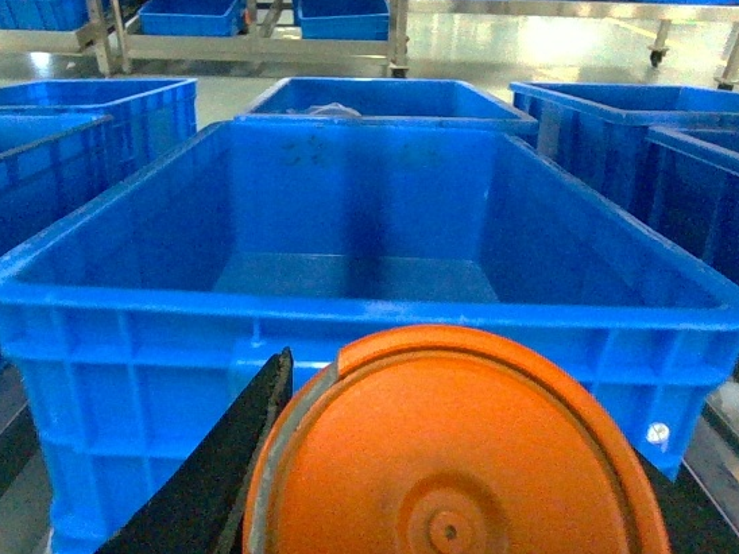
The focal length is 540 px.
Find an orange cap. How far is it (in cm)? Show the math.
Position in the image: (453, 452)
Edge pixels: (264, 441), (626, 441)
Span in the image = 626 - 264 = 362 px
Real span ≈ 4.3 cm
Depth = focal length * real span / span in the image = 540 * 4.3 / 362 = 6.4 cm
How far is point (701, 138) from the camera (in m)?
0.608
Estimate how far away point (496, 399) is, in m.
0.069
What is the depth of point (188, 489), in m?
0.063
